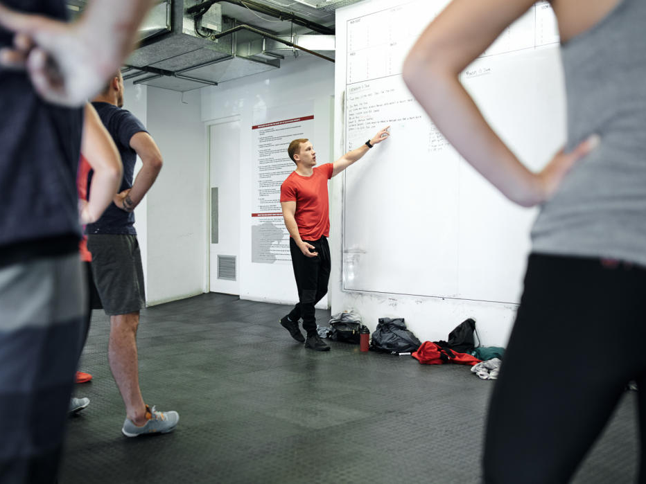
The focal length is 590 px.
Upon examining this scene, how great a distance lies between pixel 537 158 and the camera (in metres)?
3.97

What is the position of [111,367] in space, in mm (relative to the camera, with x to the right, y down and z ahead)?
(-819, 487, 2263)

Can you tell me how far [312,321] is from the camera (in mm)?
4508

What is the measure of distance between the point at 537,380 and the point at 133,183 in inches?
75.4

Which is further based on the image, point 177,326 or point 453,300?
point 177,326

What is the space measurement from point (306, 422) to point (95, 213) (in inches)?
63.8

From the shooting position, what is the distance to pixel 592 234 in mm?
640

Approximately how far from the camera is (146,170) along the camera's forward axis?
89.0 inches

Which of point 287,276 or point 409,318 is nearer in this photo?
point 409,318

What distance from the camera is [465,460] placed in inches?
87.7

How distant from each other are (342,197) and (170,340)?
1851 millimetres

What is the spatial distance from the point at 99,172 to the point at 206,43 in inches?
183

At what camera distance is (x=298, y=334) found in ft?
15.4

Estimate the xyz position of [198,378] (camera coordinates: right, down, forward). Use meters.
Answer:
(-0.73, 0.80, 3.45)

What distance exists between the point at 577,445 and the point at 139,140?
1.97m

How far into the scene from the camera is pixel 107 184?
3.85ft

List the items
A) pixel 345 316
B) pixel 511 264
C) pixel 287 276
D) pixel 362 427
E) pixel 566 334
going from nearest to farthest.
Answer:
pixel 566 334, pixel 362 427, pixel 511 264, pixel 345 316, pixel 287 276

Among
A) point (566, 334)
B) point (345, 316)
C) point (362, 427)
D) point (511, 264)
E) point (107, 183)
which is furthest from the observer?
point (345, 316)

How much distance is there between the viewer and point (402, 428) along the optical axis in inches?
102

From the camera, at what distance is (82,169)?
1.99m

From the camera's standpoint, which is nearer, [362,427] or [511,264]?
[362,427]

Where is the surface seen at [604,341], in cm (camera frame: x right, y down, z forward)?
(29, 10, 63)

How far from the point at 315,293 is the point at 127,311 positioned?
248cm
